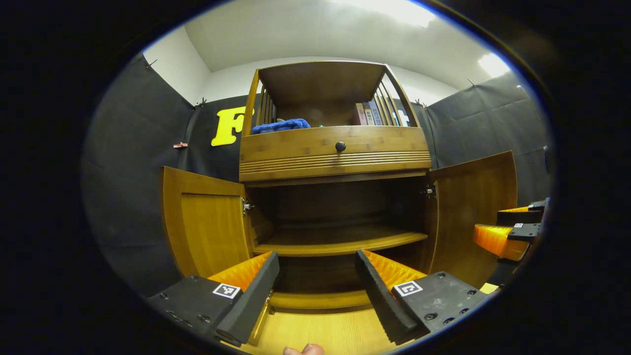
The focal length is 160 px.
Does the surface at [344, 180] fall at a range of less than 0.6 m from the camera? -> yes
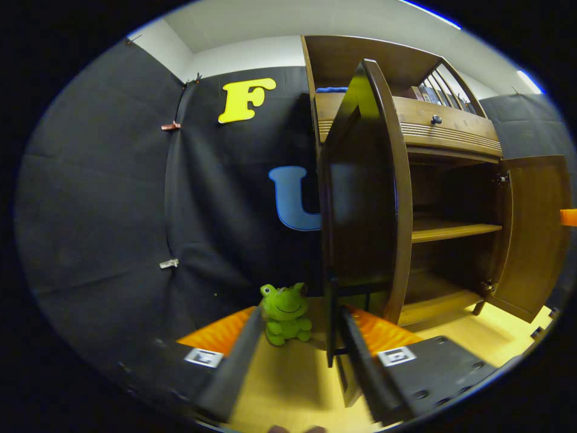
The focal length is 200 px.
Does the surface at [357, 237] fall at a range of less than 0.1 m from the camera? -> no
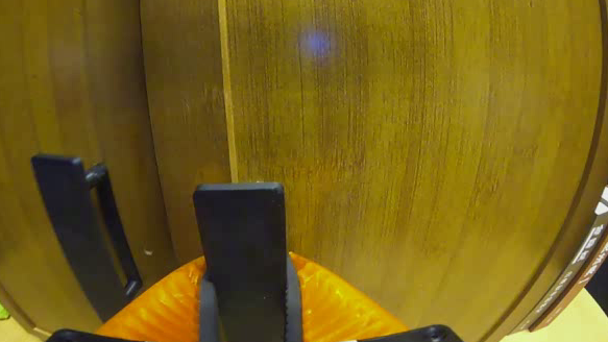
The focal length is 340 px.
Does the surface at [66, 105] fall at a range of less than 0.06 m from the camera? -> no
